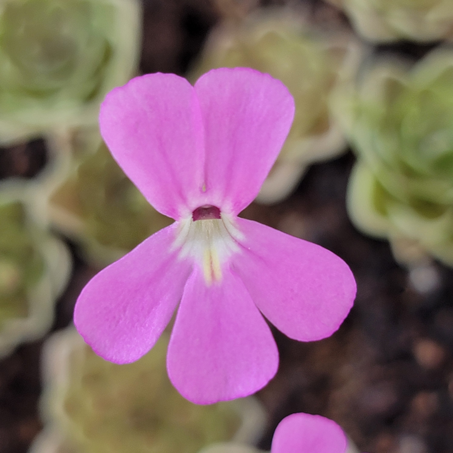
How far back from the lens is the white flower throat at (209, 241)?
Around 0.060 meters.
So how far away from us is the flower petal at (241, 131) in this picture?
I'd say 0.049 meters.
